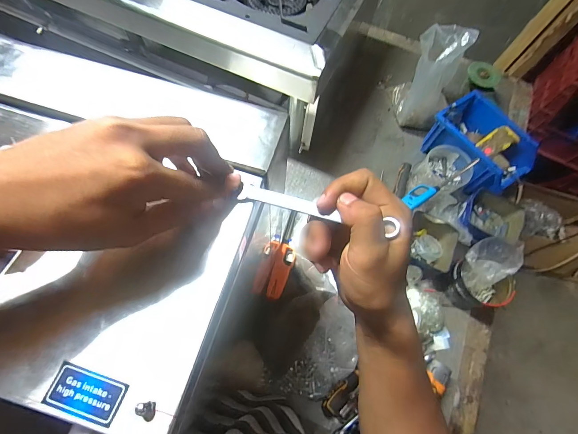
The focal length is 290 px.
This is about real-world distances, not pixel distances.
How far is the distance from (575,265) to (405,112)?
4.853 ft

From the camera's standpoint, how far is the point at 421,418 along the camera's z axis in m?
0.261

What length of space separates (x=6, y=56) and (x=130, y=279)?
23.6 centimetres

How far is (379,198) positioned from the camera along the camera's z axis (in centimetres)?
21.9

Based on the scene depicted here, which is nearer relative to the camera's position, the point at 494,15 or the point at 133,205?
the point at 133,205

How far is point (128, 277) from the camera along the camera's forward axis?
0.275 m

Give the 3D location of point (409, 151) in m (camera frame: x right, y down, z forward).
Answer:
(0.354, -0.193, 0.862)

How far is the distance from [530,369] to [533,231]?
66.3cm

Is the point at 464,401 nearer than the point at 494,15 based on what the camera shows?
Yes

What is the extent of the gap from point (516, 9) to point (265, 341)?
1.968 metres

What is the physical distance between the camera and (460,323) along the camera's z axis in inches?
26.58

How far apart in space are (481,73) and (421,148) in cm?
30.2

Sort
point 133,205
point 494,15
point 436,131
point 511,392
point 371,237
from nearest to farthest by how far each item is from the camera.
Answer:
point 133,205 < point 371,237 < point 436,131 < point 511,392 < point 494,15

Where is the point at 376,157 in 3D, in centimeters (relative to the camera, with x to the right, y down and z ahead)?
(25.2, -17.0, 84.2)

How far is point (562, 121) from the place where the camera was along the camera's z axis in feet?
4.557

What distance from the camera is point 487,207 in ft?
2.548

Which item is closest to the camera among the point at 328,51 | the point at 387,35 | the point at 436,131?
the point at 328,51

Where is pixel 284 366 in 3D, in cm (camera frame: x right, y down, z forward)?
(-0.9, 30.4, 59.6)

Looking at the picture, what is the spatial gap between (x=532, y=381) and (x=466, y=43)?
145.7cm

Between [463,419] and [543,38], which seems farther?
[543,38]

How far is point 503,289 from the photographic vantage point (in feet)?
2.142

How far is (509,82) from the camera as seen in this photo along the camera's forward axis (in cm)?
103.8

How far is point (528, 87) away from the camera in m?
1.022
